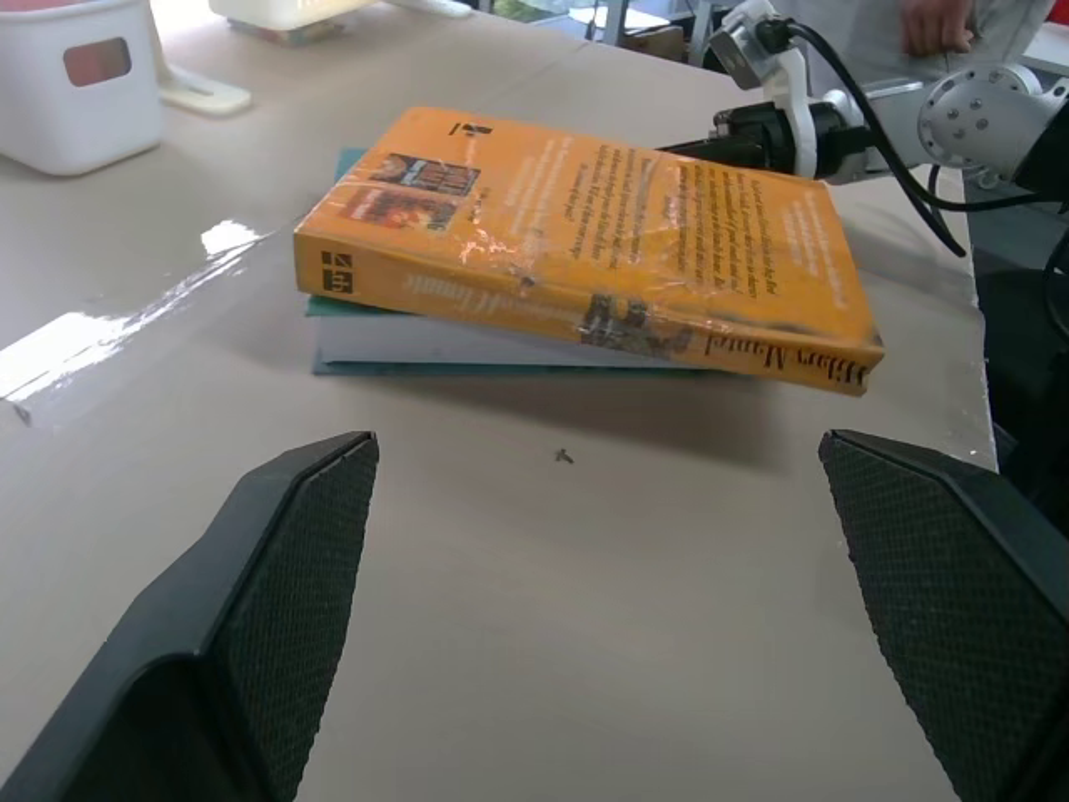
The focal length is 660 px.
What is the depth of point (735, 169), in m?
0.335
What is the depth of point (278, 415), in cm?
24.5
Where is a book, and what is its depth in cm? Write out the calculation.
Location: (531, 229)
Endpoints: (331, 192), (862, 294)
Size in pixels = √((862 - 331)² + (294 - 192)²) = 541 px
Physical size ≈ 22.1 cm
Distance from the camera = focal length · physical size / size in pixels = 660 · 22.1 / 541 = 27.0 cm
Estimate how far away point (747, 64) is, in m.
0.374
